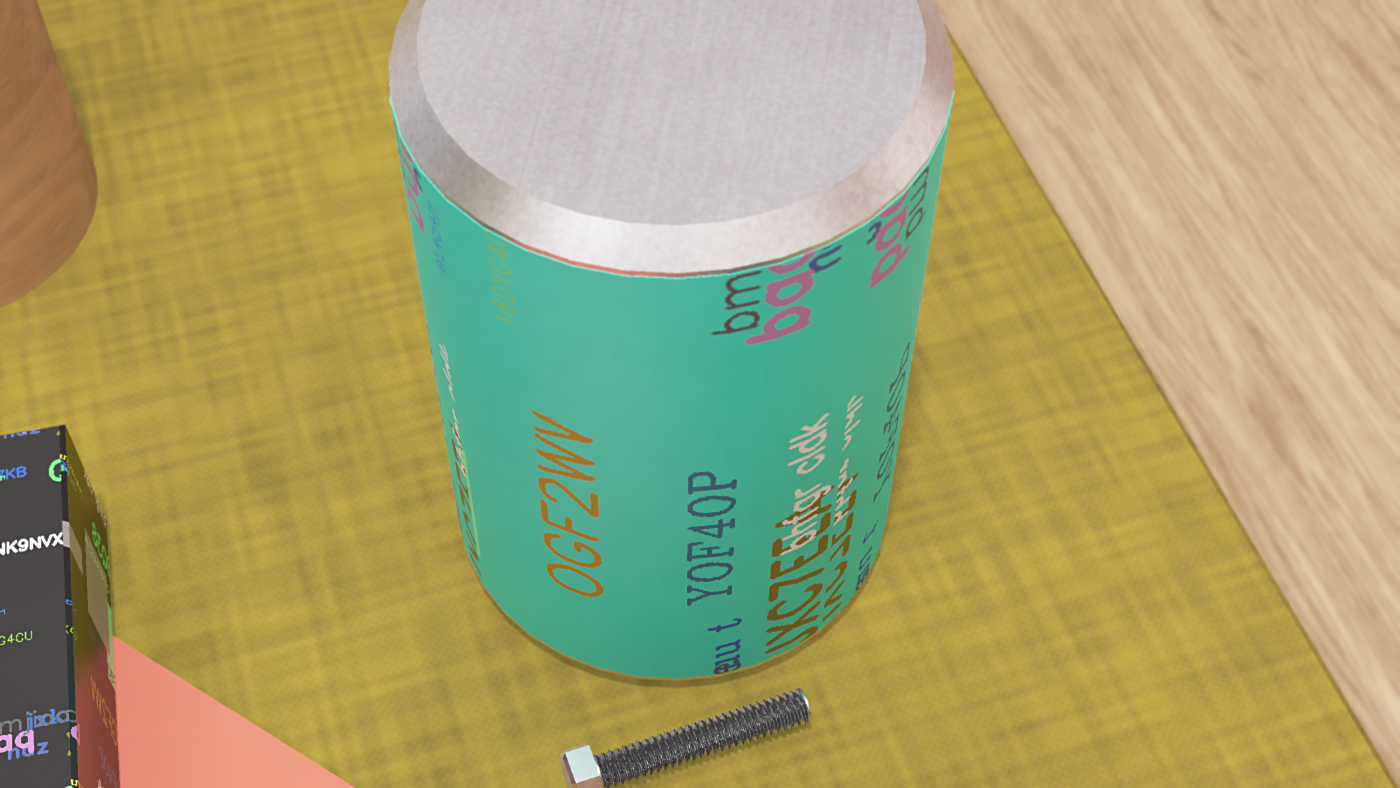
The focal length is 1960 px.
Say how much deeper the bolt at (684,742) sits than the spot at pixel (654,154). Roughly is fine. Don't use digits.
seven centimetres
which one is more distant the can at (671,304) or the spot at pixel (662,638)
the spot at pixel (662,638)
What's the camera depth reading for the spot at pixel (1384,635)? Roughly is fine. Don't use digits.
one hundred four centimetres
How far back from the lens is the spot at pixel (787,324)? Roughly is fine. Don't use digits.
twenty-five centimetres
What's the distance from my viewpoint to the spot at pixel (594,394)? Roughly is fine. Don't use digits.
twenty-six centimetres
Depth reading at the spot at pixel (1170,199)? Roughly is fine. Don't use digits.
one hundred twenty-three centimetres
